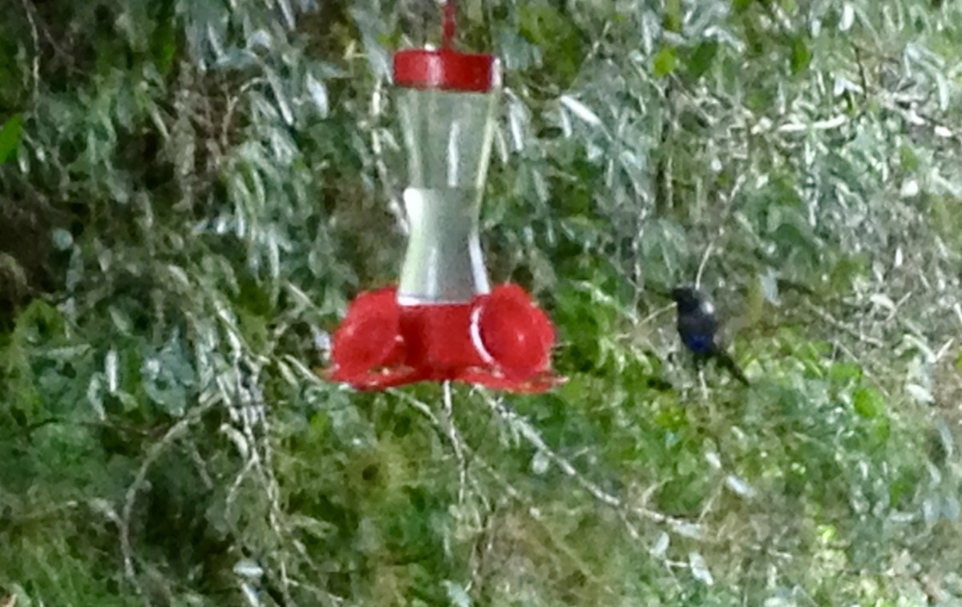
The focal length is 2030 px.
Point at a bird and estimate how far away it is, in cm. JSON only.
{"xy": [701, 329], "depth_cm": 183.3}
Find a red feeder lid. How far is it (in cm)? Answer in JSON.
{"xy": [446, 70], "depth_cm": 125.4}
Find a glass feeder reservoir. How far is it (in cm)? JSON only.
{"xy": [444, 169], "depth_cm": 150.6}
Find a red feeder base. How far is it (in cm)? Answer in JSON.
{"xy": [446, 343], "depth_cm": 127.3}
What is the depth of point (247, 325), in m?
1.721
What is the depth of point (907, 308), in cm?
195.4
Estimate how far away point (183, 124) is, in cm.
169.7
